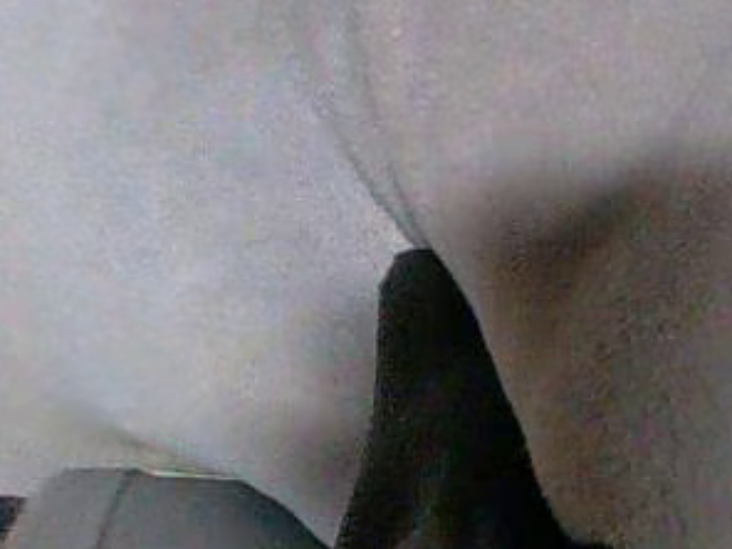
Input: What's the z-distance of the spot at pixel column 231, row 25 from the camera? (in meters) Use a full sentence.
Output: The distance between the lens and the spot at pixel column 231, row 25 is 0.109 meters.
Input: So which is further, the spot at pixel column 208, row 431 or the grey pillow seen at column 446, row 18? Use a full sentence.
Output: In terms of distance to the camera, between the spot at pixel column 208, row 431 and the grey pillow seen at column 446, row 18 the larger belongs to the spot at pixel column 208, row 431.
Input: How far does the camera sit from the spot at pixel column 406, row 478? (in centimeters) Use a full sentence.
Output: The distance between the lens and the spot at pixel column 406, row 478 is 6.2 centimeters.
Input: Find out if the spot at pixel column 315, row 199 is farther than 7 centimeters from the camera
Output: yes
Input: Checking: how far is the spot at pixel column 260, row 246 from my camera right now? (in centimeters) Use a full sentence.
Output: The spot at pixel column 260, row 246 appears at a camera distance of 10.8 centimeters.
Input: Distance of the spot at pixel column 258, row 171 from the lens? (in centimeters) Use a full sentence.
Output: Looking through the camera, the spot at pixel column 258, row 171 is about 10.6 centimeters away.
